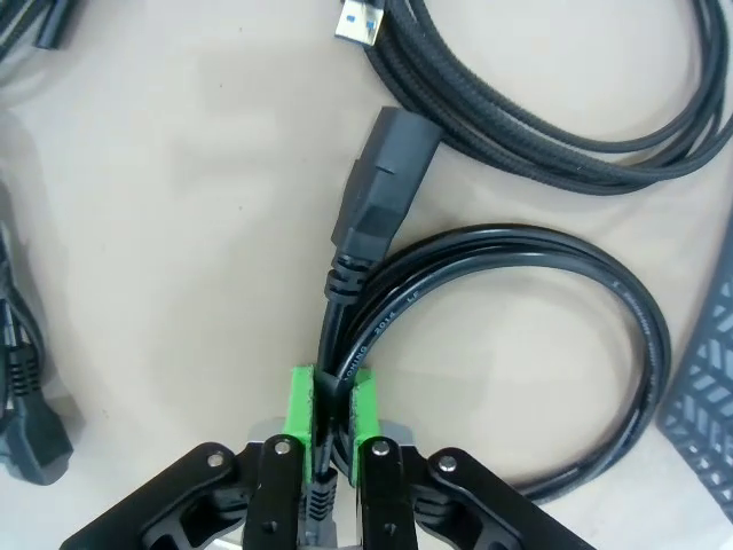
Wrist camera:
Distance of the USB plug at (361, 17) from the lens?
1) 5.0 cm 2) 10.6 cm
2
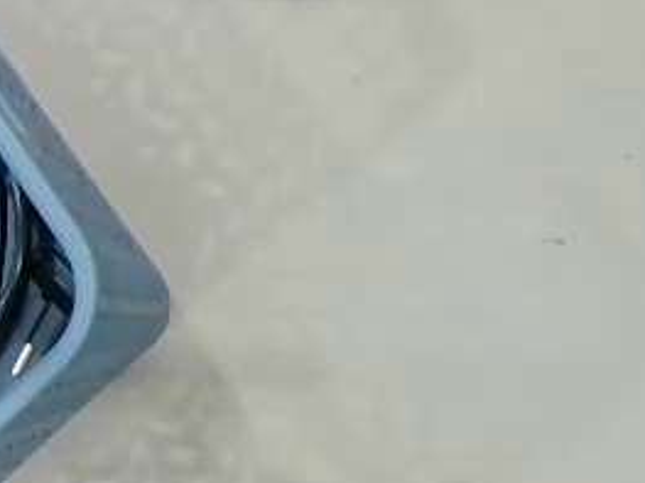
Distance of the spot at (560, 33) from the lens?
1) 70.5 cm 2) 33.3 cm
2
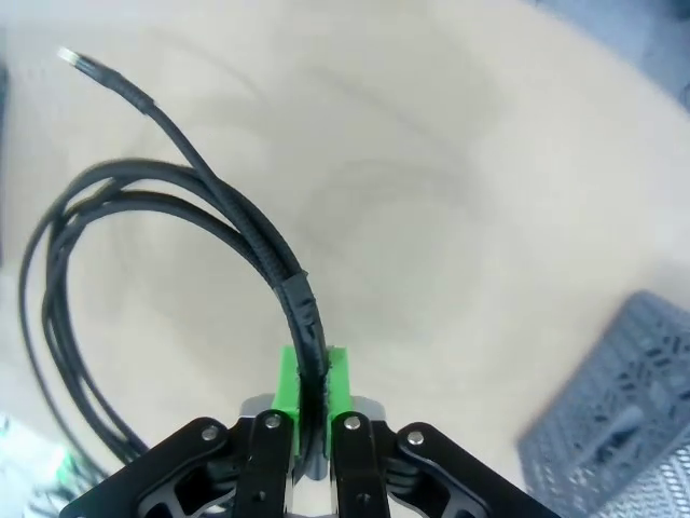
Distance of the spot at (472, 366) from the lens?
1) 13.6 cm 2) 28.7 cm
2
